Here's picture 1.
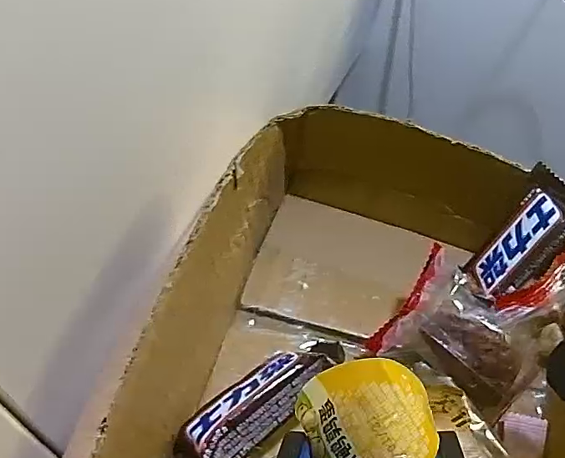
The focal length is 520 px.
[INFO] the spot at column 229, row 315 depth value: 22.1 centimetres
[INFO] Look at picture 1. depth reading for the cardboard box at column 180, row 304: 17.4 centimetres
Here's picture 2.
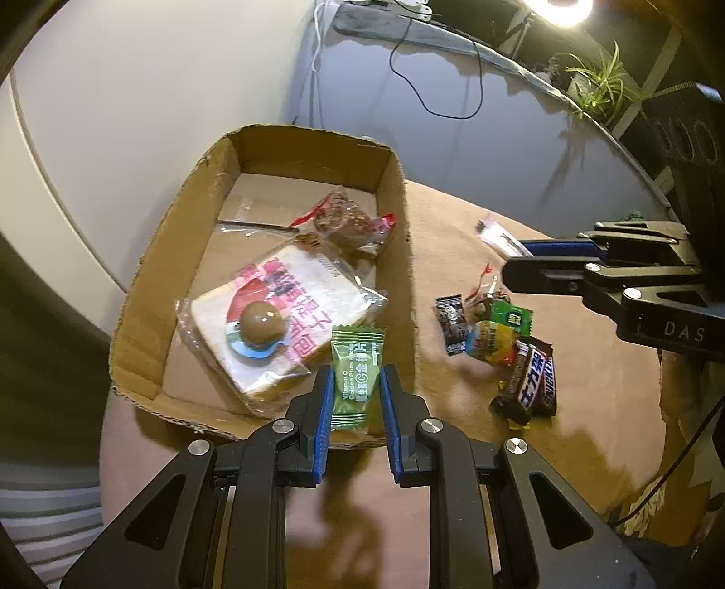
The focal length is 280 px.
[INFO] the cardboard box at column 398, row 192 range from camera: 21.5 centimetres
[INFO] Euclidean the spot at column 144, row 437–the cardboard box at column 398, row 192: 27.1 centimetres
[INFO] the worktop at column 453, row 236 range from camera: 28.5 centimetres
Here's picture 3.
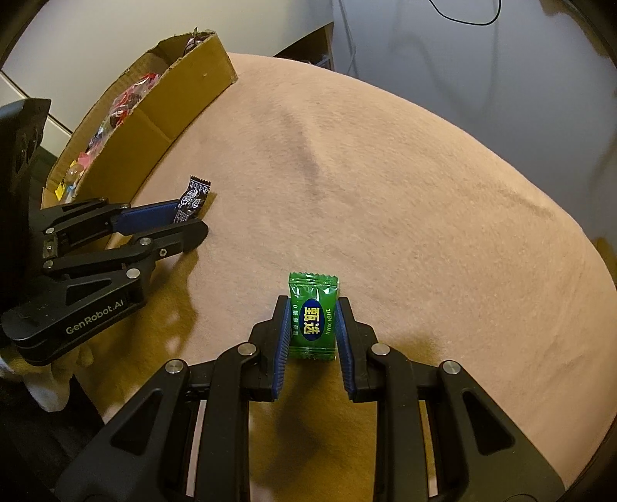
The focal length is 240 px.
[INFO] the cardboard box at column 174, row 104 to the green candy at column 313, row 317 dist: 19.8 centimetres
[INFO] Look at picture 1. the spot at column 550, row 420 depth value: 19.6 centimetres
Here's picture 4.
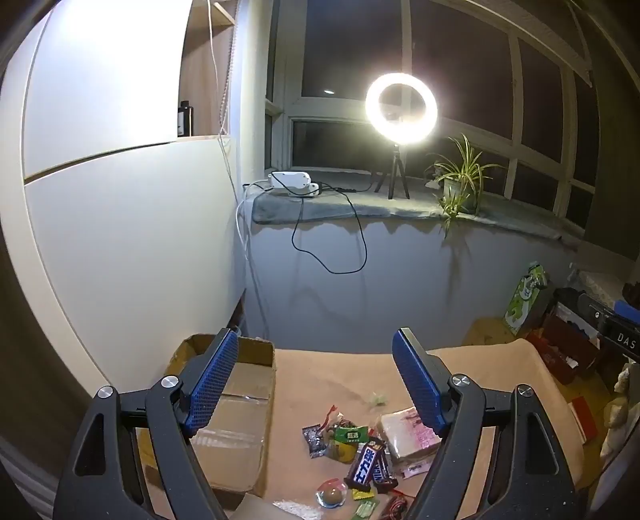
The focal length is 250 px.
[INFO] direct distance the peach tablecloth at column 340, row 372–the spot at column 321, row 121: 127.5 centimetres
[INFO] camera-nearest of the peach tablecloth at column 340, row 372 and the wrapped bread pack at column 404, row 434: The wrapped bread pack
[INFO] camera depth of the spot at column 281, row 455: 26.5 centimetres
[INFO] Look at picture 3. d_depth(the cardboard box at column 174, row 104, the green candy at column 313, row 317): 4.1 centimetres
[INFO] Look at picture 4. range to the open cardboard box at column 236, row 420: 30.6 centimetres
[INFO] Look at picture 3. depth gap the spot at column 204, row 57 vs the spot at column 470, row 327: 3.8 centimetres
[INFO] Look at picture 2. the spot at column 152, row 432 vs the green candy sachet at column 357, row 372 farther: The spot at column 152, row 432
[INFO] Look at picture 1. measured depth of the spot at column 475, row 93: 64.0 centimetres
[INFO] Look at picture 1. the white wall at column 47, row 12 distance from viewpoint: 11.6 centimetres
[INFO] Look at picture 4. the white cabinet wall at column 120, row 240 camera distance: 24.9 centimetres
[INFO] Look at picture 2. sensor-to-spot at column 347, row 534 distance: 13.8 centimetres
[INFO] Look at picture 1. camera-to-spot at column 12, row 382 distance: 14.8 centimetres
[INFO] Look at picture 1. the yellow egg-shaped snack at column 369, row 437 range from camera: 9.4 centimetres
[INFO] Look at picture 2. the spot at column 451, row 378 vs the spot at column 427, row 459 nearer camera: The spot at column 427, row 459
